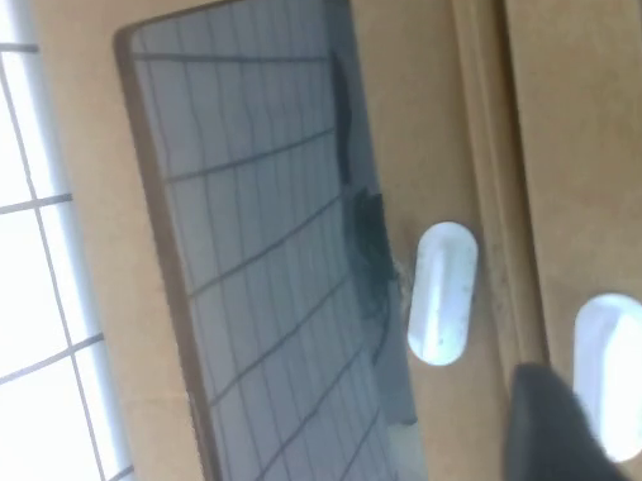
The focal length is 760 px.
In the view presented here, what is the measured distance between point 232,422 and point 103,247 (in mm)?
69

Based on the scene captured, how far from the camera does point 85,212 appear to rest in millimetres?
244

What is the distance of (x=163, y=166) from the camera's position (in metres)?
0.238

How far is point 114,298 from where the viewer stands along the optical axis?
246mm

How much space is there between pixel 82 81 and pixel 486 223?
12.9 centimetres

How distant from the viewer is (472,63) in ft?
0.619

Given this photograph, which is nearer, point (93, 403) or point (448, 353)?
point (448, 353)

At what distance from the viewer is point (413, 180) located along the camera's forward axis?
201mm

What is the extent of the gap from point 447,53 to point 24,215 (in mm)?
141

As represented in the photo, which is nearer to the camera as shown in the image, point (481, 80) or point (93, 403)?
point (481, 80)

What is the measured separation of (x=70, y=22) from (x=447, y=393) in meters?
0.155

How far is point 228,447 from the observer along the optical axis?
248 mm

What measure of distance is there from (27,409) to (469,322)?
0.453 feet

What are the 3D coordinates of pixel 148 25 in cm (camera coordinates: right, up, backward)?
(-5.0, 6.3, -22.9)

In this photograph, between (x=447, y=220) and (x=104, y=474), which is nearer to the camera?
(x=447, y=220)

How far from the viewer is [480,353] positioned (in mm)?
203

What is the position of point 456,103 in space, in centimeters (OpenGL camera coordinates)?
(3.4, 3.4, -19.2)

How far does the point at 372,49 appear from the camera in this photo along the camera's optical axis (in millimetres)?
199

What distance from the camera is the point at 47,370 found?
0.808 feet

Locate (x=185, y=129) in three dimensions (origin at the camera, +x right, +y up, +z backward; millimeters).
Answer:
(-41, 33, -234)

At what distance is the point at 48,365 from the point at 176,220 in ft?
0.206
